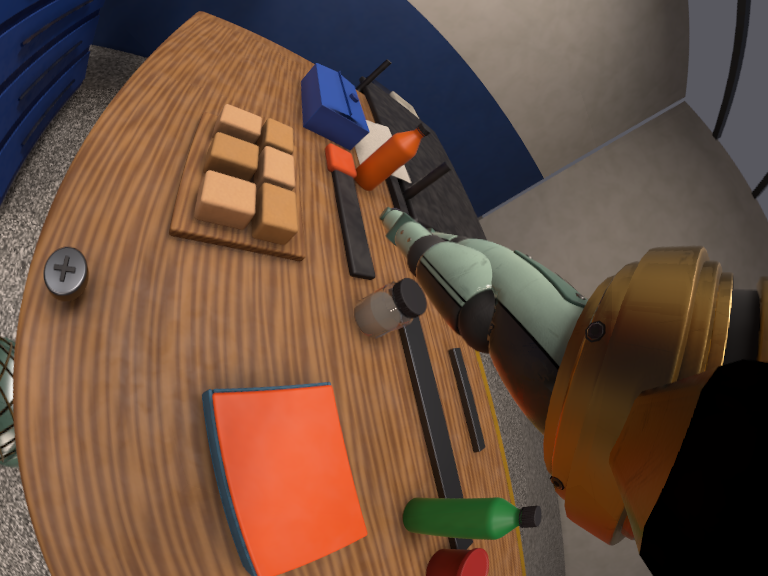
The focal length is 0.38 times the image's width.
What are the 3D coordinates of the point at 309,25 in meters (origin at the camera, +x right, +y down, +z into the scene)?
(-0.530, -1.866, 1.421)

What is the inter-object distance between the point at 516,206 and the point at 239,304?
4.602 m

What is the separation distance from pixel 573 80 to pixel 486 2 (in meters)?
1.428

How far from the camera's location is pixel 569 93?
2255mm

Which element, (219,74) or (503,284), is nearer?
(503,284)

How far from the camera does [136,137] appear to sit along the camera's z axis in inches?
11.74

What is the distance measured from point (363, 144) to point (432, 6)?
1819 mm

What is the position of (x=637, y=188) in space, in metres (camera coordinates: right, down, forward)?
(3.527, -1.384, 2.787)

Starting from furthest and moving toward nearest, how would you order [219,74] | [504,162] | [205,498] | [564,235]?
[564,235] → [504,162] → [219,74] → [205,498]

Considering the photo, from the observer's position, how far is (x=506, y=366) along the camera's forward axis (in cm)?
6.3

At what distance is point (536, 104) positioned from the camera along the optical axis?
7.951 feet

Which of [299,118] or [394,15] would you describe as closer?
[299,118]

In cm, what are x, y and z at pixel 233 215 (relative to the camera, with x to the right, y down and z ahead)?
(-20.0, -9.6, 34.3)

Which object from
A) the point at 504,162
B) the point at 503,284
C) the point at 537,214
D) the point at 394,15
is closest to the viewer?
the point at 503,284

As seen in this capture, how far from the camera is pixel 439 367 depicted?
0.624 metres

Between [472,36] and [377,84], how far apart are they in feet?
3.183

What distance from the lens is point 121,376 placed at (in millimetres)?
208

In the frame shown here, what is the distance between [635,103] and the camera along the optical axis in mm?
2270

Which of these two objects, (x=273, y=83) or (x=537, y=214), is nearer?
(x=273, y=83)

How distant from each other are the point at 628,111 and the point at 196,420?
191.46 inches

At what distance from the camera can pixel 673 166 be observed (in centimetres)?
234.7

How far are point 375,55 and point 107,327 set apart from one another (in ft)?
8.062

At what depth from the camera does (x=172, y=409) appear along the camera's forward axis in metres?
0.238
